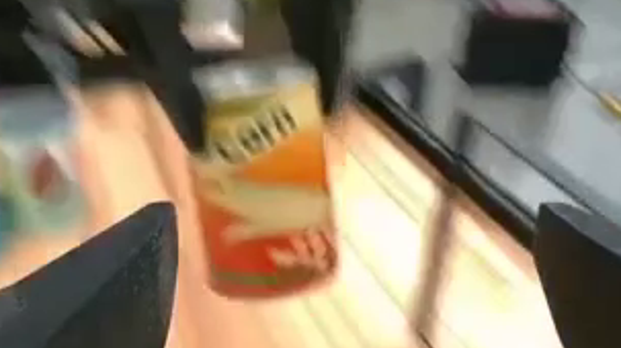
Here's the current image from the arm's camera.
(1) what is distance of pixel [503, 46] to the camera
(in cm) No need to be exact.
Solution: Roughly 300cm.
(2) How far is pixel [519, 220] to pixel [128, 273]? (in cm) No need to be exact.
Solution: 49cm
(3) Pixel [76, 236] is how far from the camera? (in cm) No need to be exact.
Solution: It's roughly 49cm from the lens.
